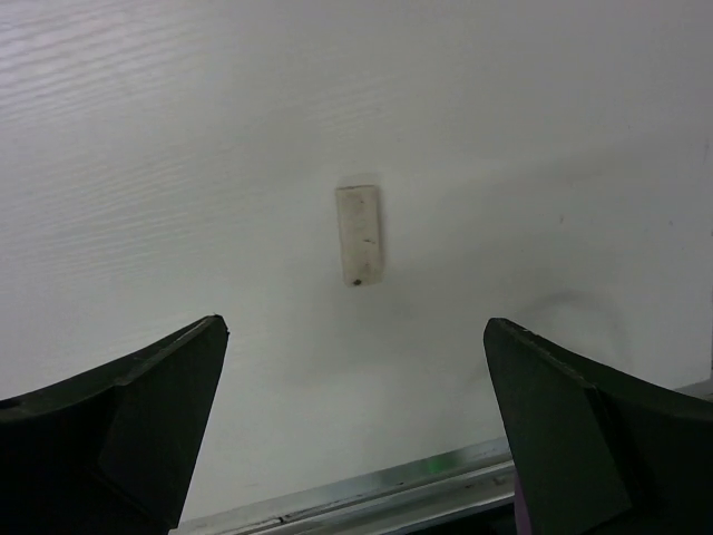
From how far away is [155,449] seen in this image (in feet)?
0.328

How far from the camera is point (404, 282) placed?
25.4cm

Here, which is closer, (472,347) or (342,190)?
(342,190)

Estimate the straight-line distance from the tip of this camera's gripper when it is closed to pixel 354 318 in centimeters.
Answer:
10.9

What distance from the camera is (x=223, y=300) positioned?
24.5 cm

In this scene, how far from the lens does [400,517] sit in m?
0.301

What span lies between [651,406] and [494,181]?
0.189 m

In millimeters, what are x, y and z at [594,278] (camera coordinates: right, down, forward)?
(149, 8, 268)

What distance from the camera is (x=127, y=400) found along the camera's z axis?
88 mm

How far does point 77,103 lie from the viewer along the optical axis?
20.9 centimetres

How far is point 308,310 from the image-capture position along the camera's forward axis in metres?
0.253

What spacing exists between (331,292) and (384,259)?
36 millimetres

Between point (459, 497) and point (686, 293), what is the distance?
202 millimetres

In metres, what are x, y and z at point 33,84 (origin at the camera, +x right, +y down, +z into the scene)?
(-0.151, -0.086, 0.205)

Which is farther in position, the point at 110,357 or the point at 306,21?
the point at 110,357

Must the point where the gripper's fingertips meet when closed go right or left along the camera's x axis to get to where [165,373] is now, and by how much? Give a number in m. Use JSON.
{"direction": "left", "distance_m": 0.045}

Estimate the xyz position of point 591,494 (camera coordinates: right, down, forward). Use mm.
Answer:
(45, 43, 81)

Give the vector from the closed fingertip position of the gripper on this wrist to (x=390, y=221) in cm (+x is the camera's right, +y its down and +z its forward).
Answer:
(2.1, -4.5, 9.4)

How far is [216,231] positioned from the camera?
0.768ft

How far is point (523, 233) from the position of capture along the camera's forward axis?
10.01 inches

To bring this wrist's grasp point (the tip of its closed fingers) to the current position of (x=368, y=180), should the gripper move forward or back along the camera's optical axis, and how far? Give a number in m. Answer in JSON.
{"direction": "forward", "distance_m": 0.086}

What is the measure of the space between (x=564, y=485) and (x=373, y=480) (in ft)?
0.742

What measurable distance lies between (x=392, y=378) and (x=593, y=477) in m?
0.195

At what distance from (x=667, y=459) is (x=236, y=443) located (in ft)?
0.838

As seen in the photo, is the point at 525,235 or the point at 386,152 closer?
the point at 386,152
